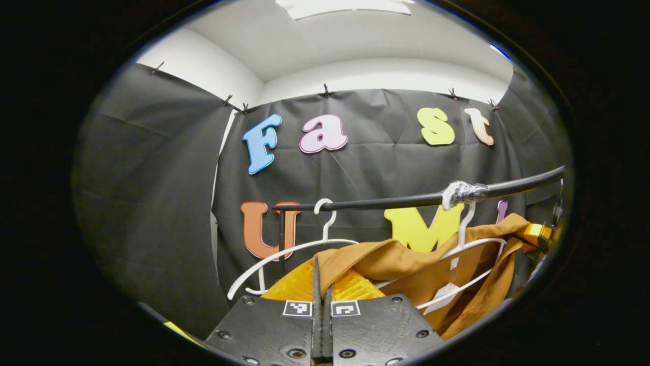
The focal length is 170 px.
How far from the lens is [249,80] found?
1264 mm

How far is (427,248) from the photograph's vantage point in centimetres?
44.2

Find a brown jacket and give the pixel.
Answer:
[401, 262]

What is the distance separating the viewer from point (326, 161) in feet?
2.062

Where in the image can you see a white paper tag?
(442, 292)

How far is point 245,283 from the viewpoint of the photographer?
0.558 metres

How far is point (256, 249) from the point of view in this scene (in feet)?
1.920

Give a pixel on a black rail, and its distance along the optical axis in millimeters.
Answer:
[386, 202], 201 millimeters

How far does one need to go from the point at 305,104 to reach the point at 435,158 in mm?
675

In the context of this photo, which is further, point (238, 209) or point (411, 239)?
point (238, 209)

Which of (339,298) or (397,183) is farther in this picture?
(397,183)

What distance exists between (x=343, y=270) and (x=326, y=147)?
594 millimetres

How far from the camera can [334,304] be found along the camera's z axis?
2.48 inches

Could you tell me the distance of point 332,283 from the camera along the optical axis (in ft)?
0.300

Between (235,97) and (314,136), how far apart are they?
1165 millimetres

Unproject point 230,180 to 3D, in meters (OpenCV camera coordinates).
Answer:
(-0.446, -0.038, 0.675)

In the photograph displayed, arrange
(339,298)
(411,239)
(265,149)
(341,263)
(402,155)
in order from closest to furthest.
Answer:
(339,298) → (341,263) → (411,239) → (402,155) → (265,149)

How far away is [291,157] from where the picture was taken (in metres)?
0.663

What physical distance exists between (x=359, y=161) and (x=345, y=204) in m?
0.386

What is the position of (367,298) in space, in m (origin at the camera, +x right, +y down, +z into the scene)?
(0.025, 0.074, 0.071)

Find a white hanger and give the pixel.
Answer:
(462, 235)
